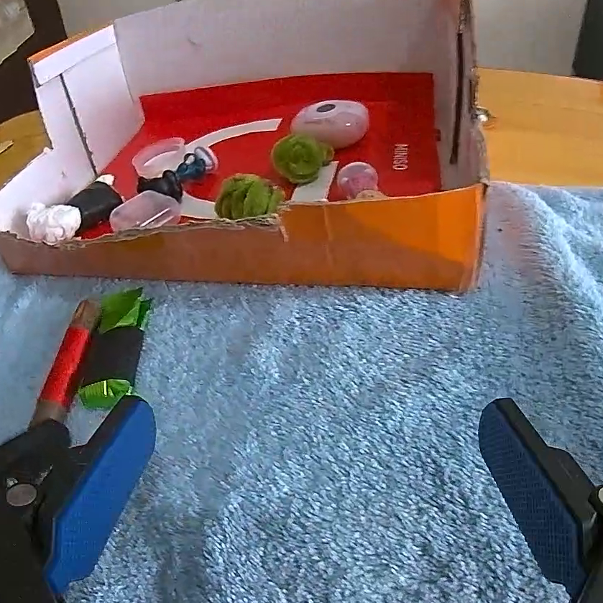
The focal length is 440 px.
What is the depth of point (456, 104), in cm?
23.7
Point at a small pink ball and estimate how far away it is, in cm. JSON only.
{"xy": [359, 179], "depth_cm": 21.7}
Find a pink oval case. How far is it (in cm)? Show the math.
Location: (329, 121)
Edge pixels: (290, 124), (369, 124)
Size in the image = 369 - 290 = 79 px
True size ≈ 5.1 cm
Distance = focal length × true size / size in the image = 440 × 5.1 / 79 = 28.4 cm
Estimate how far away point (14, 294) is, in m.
0.226
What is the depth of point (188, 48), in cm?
32.1
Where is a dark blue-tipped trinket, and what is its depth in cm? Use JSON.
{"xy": [185, 172], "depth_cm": 26.2}
